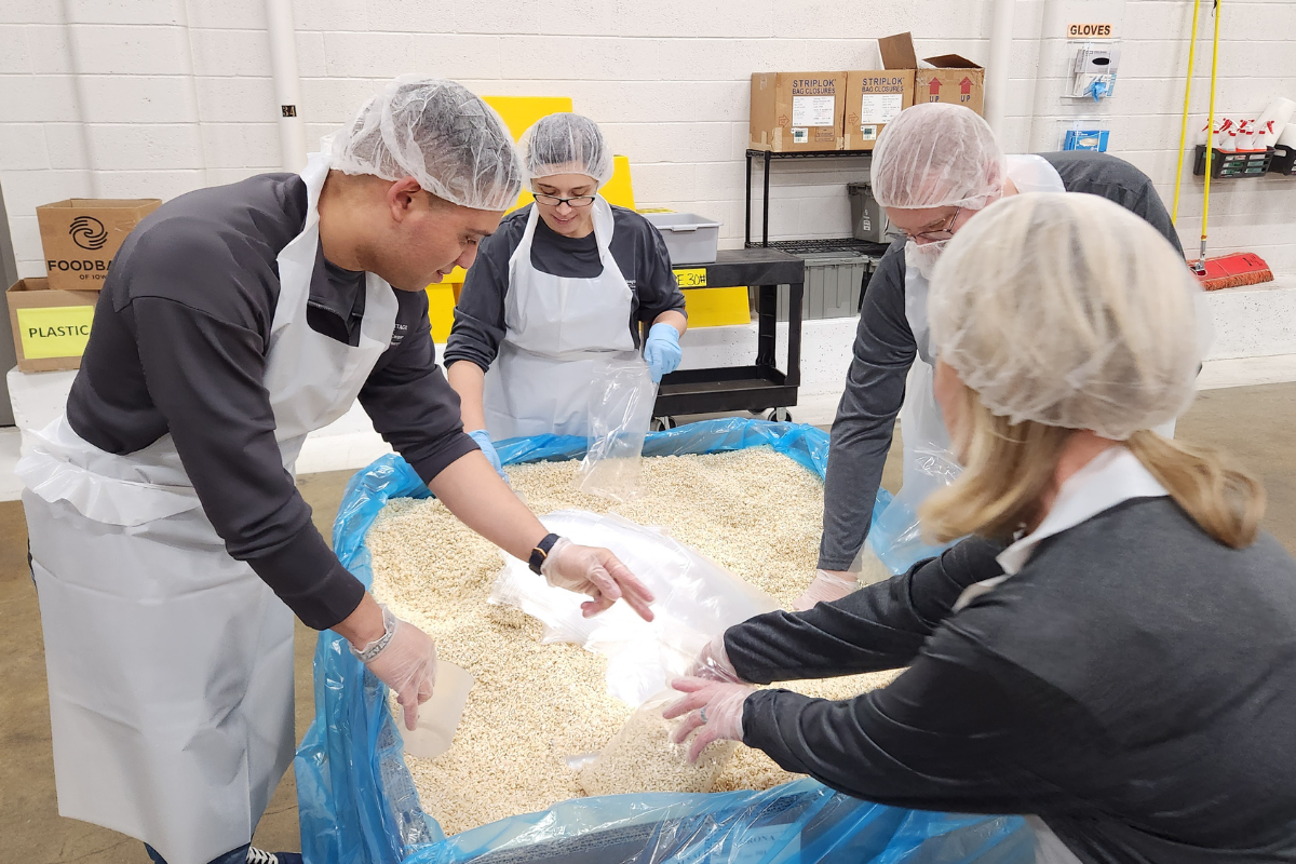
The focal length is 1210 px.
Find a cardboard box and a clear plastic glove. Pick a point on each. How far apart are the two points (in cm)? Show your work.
Cardboard box: at (86, 238), depth ≈ 362.6 cm
Clear plastic glove: at (406, 664), depth ≈ 178.7 cm
Gap in the image plane ≈ 161.2 cm
Depth gap = 362.6 − 178.7 = 183.9 cm
Total distance = √(gap in the image plane² + depth gap²) = √(161.2² + 183.9²) = 244.5 cm
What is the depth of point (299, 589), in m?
1.673
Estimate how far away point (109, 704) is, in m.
1.813
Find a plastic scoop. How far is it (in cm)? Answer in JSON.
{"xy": [440, 714], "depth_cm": 189.1}
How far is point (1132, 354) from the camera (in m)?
1.355
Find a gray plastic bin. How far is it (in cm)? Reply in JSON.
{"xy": [829, 285], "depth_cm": 449.0}
